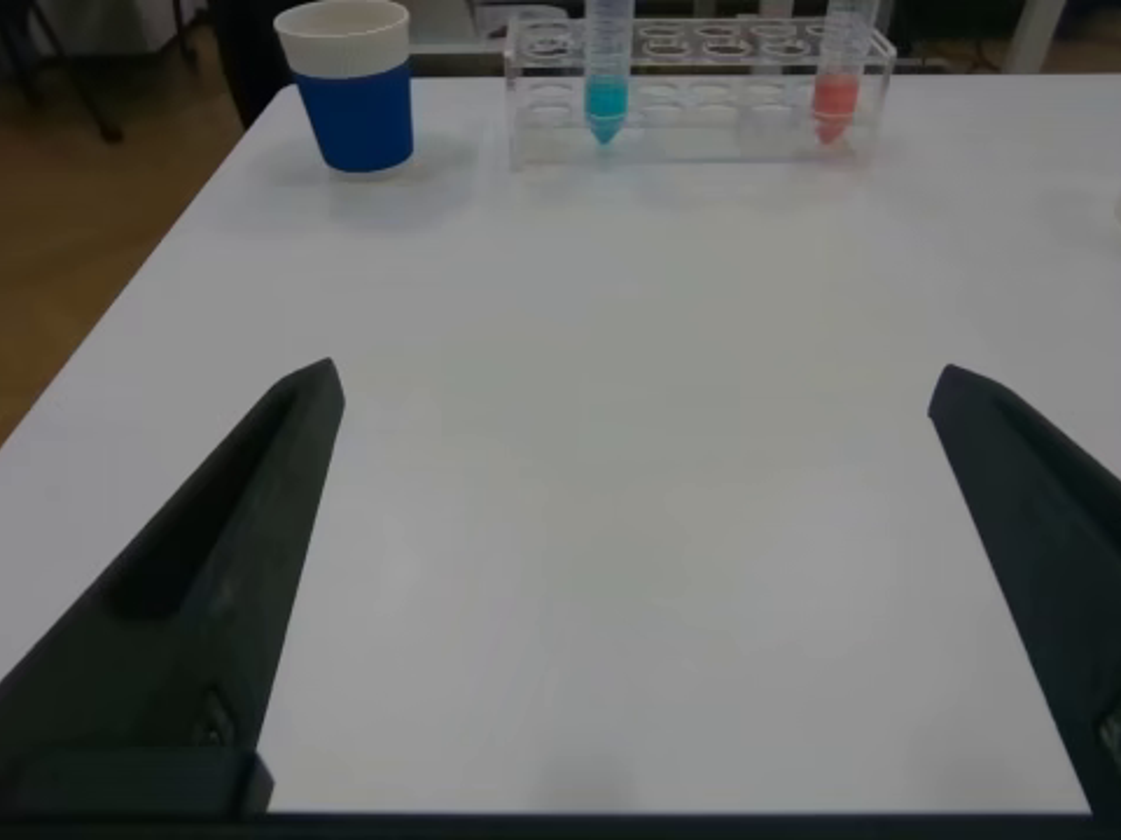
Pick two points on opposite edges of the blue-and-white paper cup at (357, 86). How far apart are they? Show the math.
Physical size ≈ 6.4 cm
Edges: (300, 89), (410, 85)
Size in pixels = √((410 − 300)² + (89 − 85)²) = 110 px
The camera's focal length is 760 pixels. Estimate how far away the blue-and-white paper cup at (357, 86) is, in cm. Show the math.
Depth = focal length × physical size / size in pixels = 760 × 6.4 / 110 = 44.2 cm
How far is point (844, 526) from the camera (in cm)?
28.2
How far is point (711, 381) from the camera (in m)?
0.341
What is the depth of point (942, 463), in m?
0.304
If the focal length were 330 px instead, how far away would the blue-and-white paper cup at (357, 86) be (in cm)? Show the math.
Depth = focal length × physical size / size in pixels = 330 × 6.4 / 110 = 19.2 cm
